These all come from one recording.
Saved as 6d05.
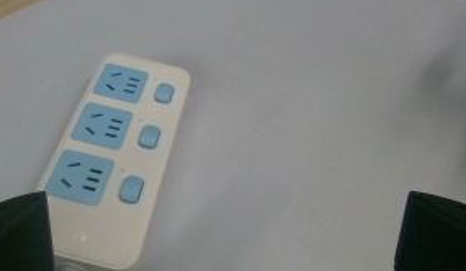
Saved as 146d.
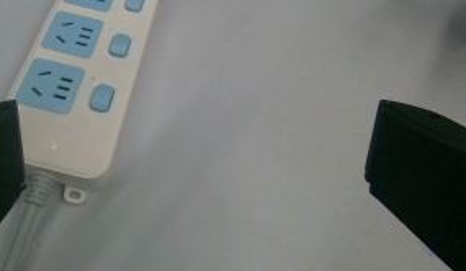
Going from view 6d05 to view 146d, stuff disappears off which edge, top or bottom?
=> top
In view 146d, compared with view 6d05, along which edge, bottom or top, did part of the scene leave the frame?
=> top
